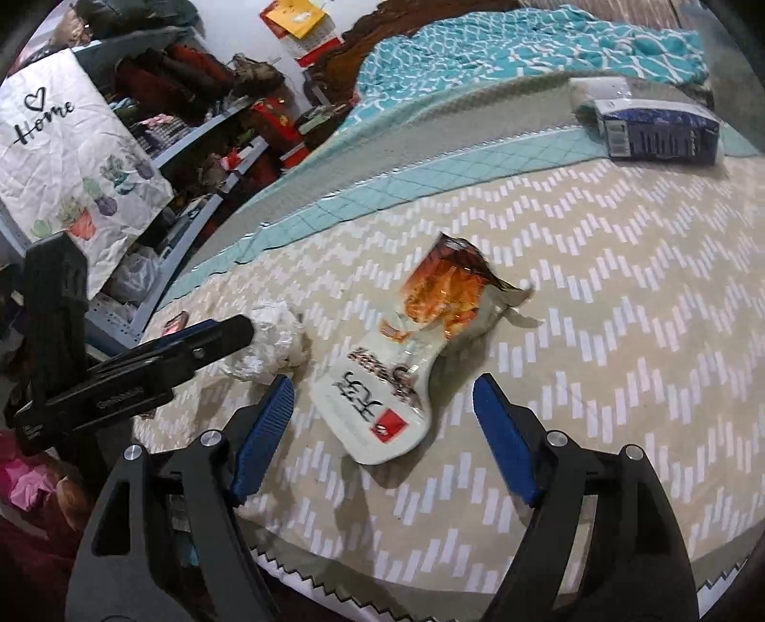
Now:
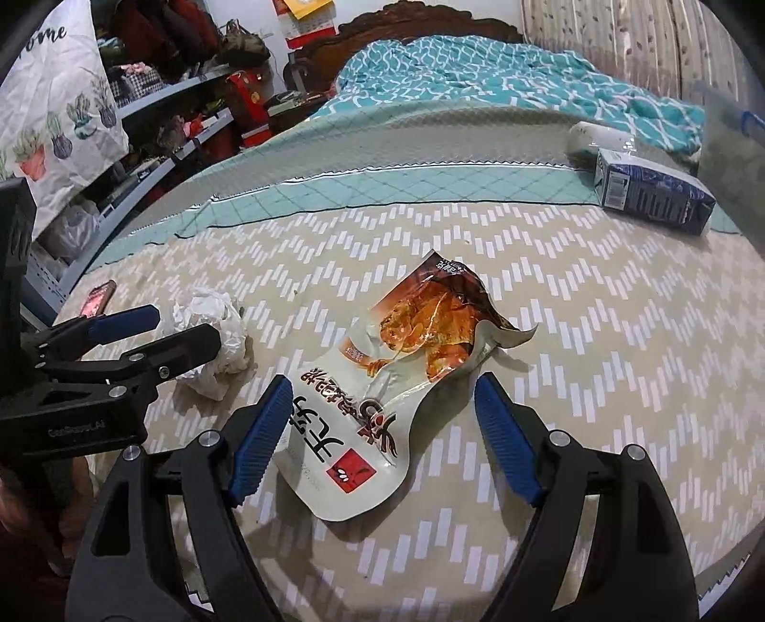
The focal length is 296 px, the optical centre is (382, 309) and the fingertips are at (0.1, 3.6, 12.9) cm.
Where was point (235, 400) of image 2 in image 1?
[299, 385]
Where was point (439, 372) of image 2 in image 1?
[453, 334]
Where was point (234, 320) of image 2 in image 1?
[288, 322]
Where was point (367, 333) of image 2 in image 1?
[396, 312]
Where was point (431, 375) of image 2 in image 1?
[450, 339]
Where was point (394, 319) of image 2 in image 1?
[414, 297]
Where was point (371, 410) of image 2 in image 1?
[401, 374]
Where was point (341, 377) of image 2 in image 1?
[379, 351]
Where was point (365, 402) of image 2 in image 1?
[396, 368]
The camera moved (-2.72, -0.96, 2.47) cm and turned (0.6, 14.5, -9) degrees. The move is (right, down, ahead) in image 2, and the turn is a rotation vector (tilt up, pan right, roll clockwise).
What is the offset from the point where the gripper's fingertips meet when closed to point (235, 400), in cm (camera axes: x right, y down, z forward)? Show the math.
In image 1: (299, 385)
Lens distortion: too large to triangulate
Estimated depth ≈ 14.1 cm
Right of the camera ≈ -8.0 cm
Down from the camera ≈ 5.0 cm
Offset = (right, down, depth) - fingertips = (-8.0, 5.0, 14.1) - (0.1, 3.6, 12.9) = (-8.1, 1.4, 1.2) cm
Between the fingers? no
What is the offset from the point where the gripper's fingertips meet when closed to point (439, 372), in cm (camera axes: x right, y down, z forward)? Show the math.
In image 1: (453, 334)
Lens distortion: small
Corrected for the turn = (453, 334) rotated by (-0.6, -14.5, 9) degrees = (372, 341)
Disparity in x = 372 - 439 = -67 px
Pixels from centre = 372 - 382 = -10 px
Depth = (focal length * move right - pixels from centre * move ahead) / disparity = (296 * (-2.72) - (-10) * 2.47) / (-67) = (-805.12 - (-24.7)) / (-67) = -780.42 / (-67) = 11.6 cm
Right of the camera = (x - centre x) * depth / focal length = (439 - 382) * 11.6 / 296 = 2.2 cm
Down from the camera = (y - centre y) * depth / focal length = (372 - 309) * 11.6 / 296 = 2.5 cm
Offset = (right, down, depth) - fingertips = (2.2, 2.5, 11.6) - (0.1, 3.6, 12.9) = (2.1, -1.1, -1.3) cm
Between the fingers? maybe
